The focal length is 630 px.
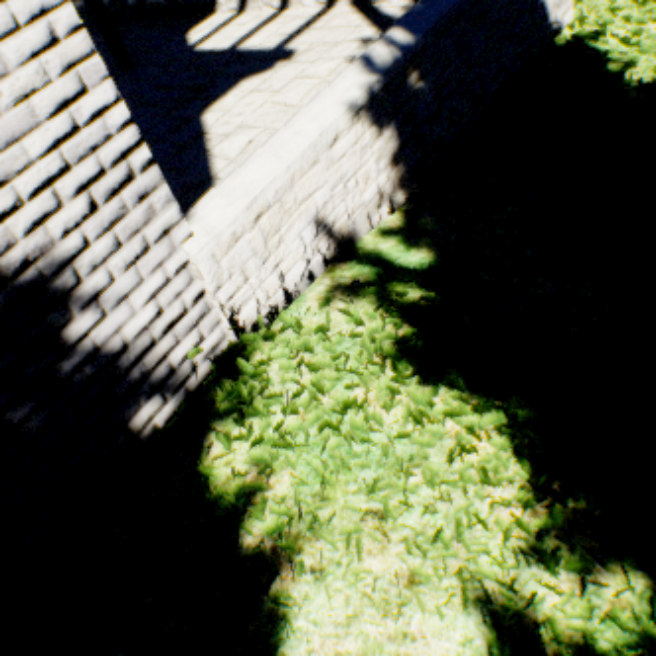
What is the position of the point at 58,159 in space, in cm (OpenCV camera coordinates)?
(-117, -74, 260)

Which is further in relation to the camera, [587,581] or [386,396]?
[386,396]

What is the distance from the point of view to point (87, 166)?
272cm

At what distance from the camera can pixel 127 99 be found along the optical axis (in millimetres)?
7301

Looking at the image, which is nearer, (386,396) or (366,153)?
(386,396)

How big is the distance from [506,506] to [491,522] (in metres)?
0.11

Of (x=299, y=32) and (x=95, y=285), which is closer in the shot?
(x=95, y=285)

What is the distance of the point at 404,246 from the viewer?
447 centimetres

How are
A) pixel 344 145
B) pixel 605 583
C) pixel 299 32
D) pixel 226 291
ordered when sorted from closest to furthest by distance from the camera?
pixel 605 583 → pixel 226 291 → pixel 344 145 → pixel 299 32

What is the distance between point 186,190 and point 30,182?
2.86 metres

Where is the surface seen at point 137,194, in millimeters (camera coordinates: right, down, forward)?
(-932, -659, 2972)

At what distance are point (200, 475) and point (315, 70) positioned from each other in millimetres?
4625

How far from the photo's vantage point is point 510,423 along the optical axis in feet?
11.2

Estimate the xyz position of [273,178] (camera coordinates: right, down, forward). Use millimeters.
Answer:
(-320, -879, 3575)

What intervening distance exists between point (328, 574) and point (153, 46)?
7.97m

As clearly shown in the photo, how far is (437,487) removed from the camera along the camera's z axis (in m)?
3.16

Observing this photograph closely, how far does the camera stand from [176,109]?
6.65 meters

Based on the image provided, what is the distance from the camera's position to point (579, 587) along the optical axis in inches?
116

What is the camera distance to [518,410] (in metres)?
3.37

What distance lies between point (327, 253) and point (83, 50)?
209 centimetres

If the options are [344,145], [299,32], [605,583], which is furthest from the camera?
[299,32]

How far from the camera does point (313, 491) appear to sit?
3.08m

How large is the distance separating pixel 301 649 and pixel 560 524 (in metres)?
1.30
